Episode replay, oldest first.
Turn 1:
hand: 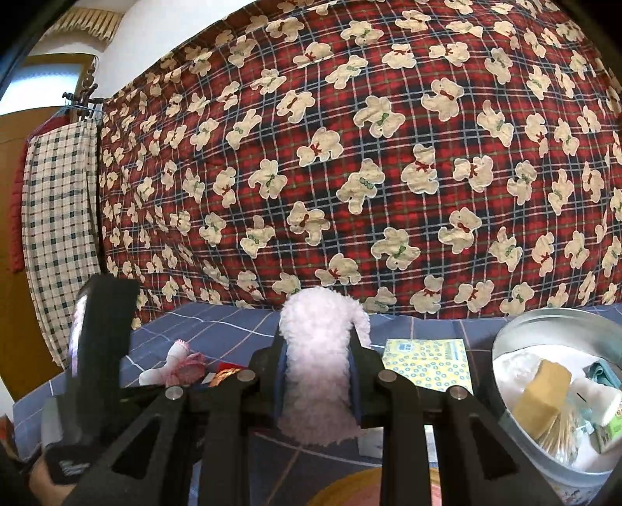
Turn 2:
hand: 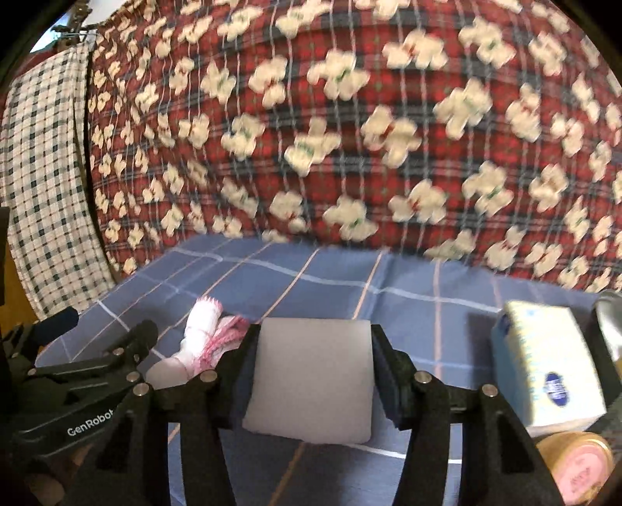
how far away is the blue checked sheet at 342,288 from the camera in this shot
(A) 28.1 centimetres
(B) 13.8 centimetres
A
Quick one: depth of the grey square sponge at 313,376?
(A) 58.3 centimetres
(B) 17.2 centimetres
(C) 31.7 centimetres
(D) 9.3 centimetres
D
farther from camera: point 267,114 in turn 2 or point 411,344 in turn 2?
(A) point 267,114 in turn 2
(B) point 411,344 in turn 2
A
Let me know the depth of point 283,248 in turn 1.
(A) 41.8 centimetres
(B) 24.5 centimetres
A
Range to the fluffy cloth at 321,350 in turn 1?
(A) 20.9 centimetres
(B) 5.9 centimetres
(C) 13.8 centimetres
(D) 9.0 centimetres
D
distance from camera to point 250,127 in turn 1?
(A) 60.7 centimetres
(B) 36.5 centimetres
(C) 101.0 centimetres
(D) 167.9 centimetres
B
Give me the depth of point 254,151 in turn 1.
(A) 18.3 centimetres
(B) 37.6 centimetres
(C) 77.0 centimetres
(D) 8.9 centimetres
B
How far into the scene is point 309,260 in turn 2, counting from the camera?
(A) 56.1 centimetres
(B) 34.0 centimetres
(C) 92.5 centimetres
B
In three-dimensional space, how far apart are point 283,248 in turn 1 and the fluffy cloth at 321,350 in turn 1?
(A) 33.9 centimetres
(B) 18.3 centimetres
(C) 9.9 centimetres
A
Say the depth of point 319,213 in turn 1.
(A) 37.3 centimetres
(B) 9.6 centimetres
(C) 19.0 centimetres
A
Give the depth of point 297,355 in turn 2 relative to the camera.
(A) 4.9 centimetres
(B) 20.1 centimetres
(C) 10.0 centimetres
C
